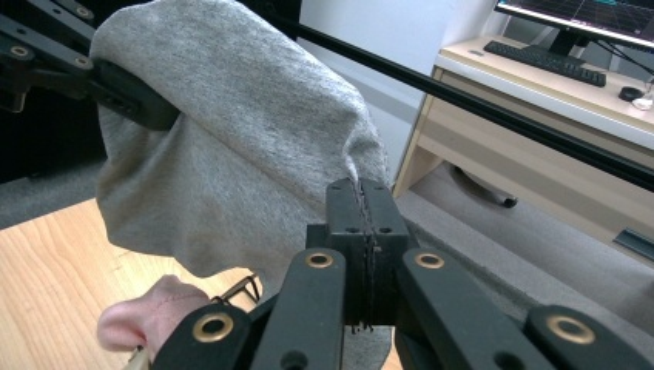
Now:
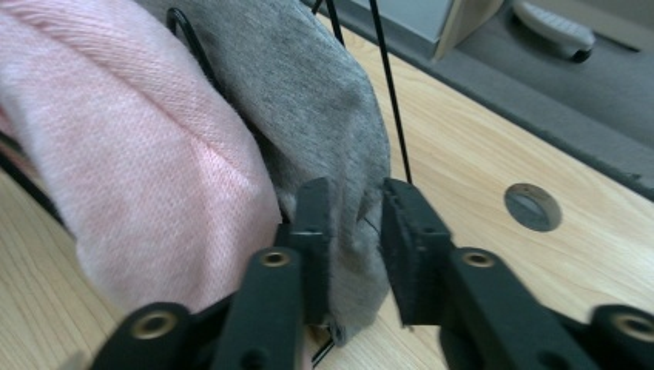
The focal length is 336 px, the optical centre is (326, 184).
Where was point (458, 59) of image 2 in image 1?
[412, 199]
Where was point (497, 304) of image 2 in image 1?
on the gripper
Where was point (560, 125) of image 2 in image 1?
[496, 262]
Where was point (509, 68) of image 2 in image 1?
[453, 209]
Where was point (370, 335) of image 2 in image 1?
out of view
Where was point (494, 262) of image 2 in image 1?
on the gripper
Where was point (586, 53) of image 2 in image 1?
[514, 200]
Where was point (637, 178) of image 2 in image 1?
hidden
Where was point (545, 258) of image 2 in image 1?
out of view
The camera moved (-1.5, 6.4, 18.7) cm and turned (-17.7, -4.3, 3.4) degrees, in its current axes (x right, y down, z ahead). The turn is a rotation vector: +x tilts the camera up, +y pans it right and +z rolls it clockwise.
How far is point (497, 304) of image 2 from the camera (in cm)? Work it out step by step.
Same point in image 1: it moves with the camera, so can't triangulate
Depth ≈ 5.7 cm
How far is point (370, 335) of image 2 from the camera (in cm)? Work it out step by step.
Same point in image 1: out of view, so can't triangulate
Depth ≈ 22.3 cm
